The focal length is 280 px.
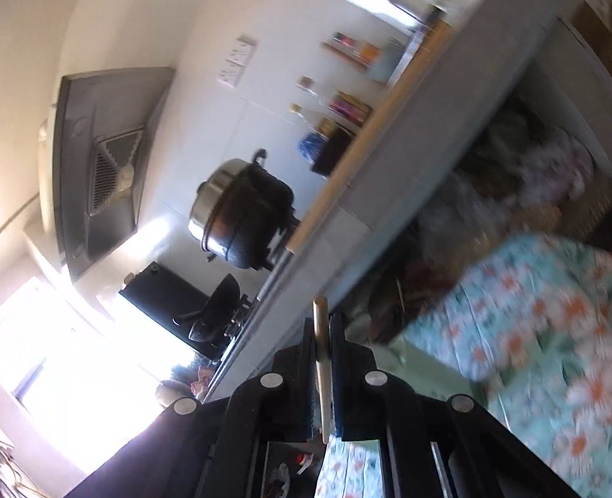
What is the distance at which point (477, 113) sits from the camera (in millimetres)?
288

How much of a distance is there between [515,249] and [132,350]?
6.378ft

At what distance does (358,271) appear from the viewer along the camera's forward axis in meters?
0.462

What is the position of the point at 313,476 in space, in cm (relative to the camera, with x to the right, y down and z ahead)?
(1.5, 88.0, 82.4)

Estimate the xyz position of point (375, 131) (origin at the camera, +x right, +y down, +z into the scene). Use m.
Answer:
(0.084, -0.145, 0.318)

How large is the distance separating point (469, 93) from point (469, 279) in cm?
29.9

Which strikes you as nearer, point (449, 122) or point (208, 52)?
point (449, 122)

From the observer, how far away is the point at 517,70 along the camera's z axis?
238 mm

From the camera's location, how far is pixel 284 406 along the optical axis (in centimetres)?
7.5

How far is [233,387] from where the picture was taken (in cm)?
69.4

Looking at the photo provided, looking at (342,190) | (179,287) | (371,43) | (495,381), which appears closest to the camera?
(495,381)

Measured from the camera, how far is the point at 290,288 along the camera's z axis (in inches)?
17.99

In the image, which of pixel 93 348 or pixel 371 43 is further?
pixel 93 348

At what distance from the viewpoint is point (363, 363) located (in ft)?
0.296

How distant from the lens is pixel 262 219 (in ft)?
2.112

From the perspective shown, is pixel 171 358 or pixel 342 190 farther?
pixel 171 358

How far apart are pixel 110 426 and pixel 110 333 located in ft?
2.021

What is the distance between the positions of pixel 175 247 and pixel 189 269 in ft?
0.425

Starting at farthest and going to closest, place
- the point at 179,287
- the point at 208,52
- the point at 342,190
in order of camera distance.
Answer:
the point at 179,287, the point at 208,52, the point at 342,190

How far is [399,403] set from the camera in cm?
6.5

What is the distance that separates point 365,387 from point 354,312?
0.907 metres

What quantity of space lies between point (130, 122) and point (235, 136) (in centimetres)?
43.6

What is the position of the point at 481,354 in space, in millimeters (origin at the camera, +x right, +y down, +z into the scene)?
(229, 138, 297)
